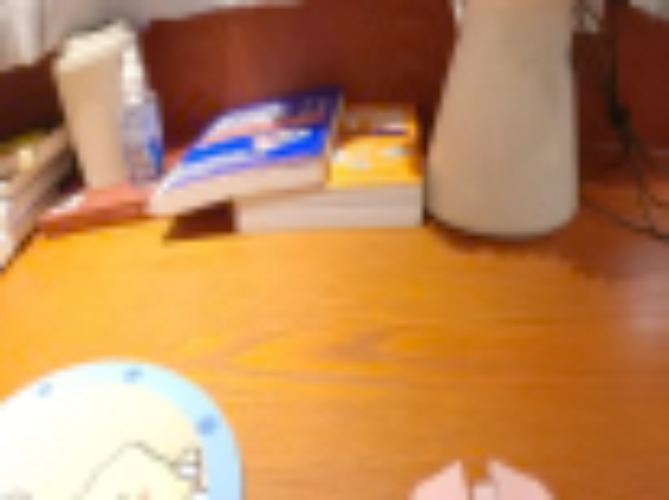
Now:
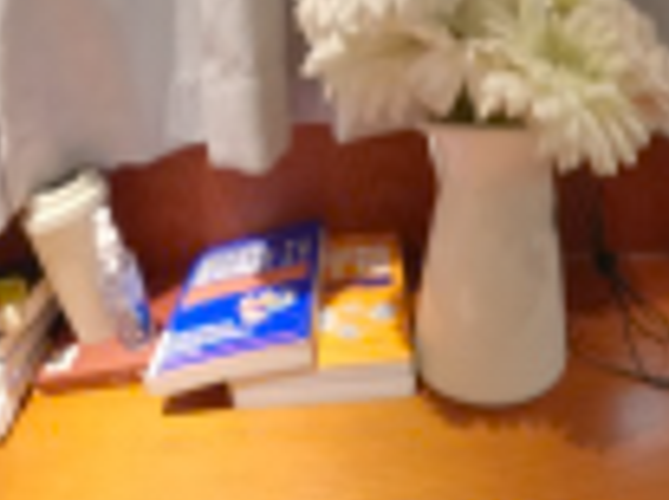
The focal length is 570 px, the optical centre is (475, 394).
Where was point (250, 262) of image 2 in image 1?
[268, 114]
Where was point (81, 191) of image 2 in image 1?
[113, 35]
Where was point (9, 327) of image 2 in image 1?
[22, 167]
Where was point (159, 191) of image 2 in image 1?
[186, 55]
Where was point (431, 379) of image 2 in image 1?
[439, 211]
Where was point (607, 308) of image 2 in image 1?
[620, 175]
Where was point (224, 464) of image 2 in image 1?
[218, 275]
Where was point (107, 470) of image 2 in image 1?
[97, 287]
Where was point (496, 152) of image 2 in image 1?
out of view
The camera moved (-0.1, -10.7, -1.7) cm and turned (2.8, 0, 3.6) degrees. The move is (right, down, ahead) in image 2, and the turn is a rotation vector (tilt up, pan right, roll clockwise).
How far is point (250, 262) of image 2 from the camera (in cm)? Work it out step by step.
Same point in image 1: (268, 114)
Lens distortion: too large to triangulate
Depth ≈ 50.9 cm
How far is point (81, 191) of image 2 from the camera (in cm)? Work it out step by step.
Same point in image 1: (113, 35)
Lens distortion: too large to triangulate
Depth ≈ 37.6 cm
